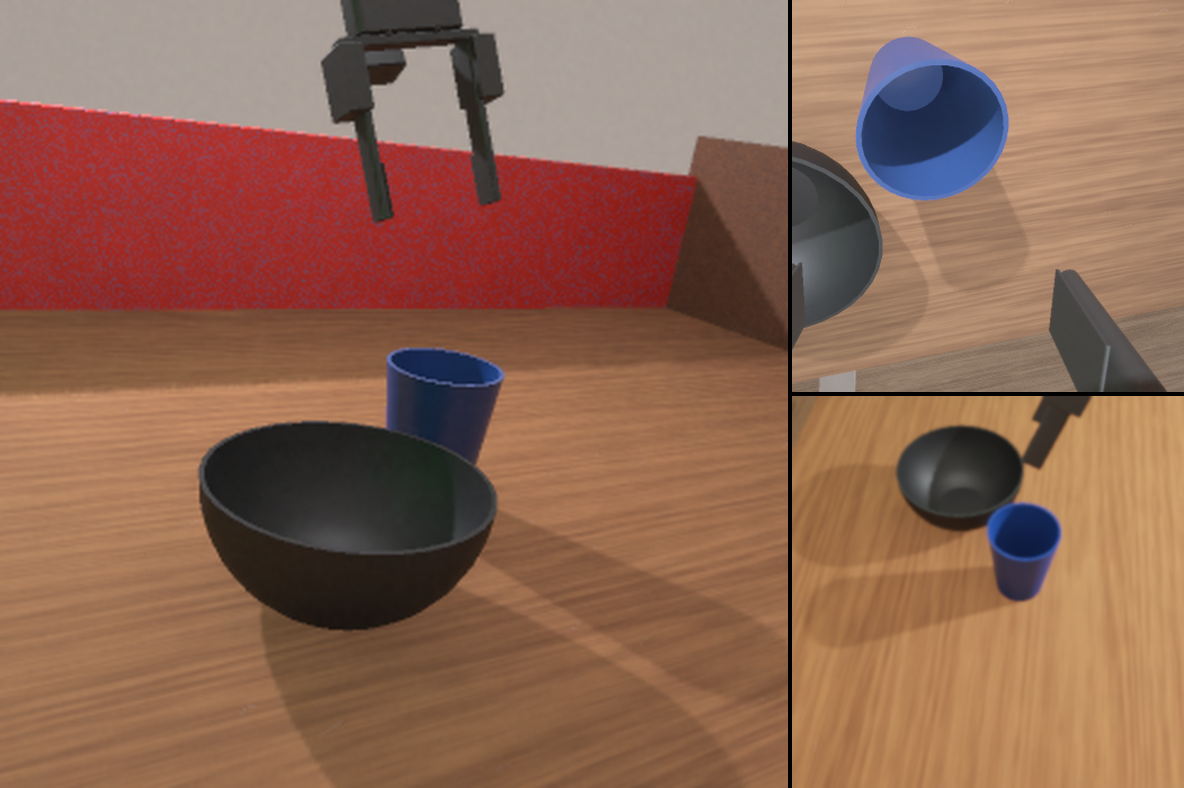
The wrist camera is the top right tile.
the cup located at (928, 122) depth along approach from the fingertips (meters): 0.19
